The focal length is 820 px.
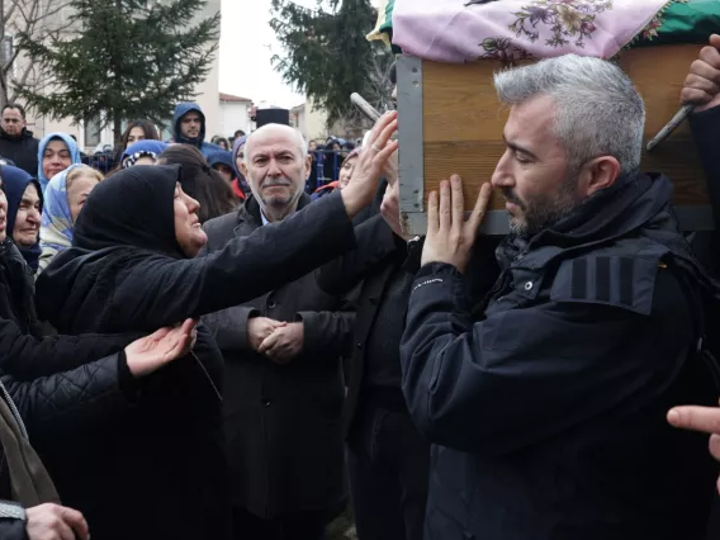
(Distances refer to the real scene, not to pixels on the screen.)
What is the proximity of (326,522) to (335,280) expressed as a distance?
1135 mm

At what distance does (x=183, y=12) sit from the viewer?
20.6 metres

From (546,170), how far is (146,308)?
48.7 inches

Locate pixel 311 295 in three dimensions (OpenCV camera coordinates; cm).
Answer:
(-21, 11, 345)

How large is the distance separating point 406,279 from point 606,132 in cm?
112

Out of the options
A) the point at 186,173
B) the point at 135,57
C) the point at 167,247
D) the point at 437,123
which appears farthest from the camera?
the point at 135,57

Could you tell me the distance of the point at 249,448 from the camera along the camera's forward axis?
337 centimetres

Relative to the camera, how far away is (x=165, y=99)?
18.4 metres

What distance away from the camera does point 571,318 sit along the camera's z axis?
1710mm

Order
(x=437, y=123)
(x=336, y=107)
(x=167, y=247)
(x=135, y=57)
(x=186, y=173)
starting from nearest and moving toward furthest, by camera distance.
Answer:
1. (x=437, y=123)
2. (x=167, y=247)
3. (x=186, y=173)
4. (x=135, y=57)
5. (x=336, y=107)

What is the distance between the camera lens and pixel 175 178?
2.63 metres

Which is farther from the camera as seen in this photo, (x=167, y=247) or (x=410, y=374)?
(x=167, y=247)

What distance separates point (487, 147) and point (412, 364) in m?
0.57

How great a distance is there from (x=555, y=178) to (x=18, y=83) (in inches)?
723

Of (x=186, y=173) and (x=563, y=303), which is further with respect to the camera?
(x=186, y=173)

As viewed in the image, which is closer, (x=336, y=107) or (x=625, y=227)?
(x=625, y=227)

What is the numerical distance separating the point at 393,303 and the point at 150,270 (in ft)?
2.90

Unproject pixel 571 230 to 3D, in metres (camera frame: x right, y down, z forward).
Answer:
(0.46, -0.09, 1.82)

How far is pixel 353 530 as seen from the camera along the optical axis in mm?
4954

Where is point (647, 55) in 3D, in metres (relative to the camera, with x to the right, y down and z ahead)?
(0.68, -0.51, 1.98)

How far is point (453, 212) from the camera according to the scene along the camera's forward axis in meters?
2.05

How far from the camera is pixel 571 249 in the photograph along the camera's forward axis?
1.75 metres

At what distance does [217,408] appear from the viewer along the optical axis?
2729 mm
